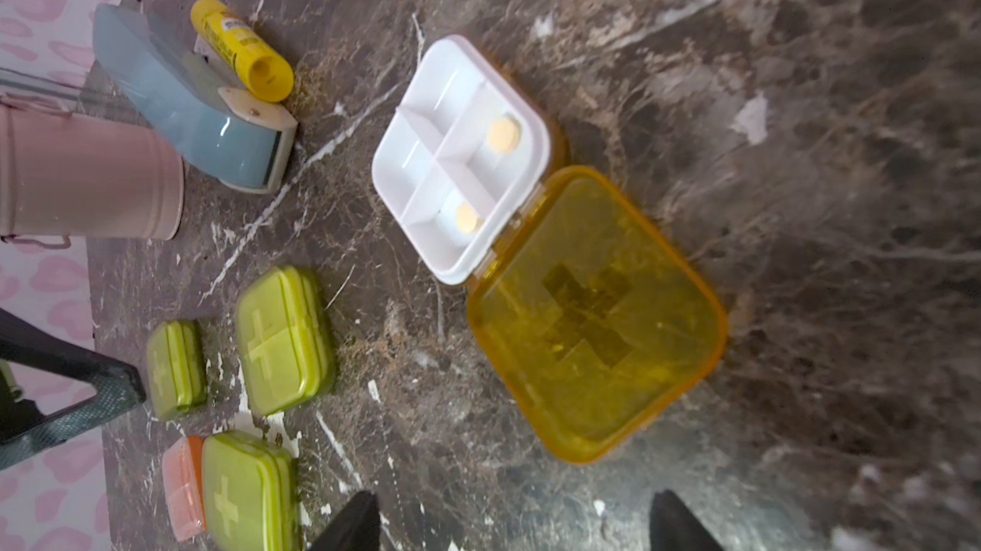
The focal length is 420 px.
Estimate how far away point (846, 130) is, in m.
0.099
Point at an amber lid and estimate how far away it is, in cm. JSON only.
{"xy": [596, 315], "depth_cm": 13.7}
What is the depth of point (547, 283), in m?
0.147
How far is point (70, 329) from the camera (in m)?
0.622
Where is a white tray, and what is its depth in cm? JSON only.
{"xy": [460, 153], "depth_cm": 14.7}
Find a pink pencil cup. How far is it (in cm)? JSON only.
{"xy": [71, 178], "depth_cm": 30.2}
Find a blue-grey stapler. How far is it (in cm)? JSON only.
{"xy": [195, 108], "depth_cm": 21.0}
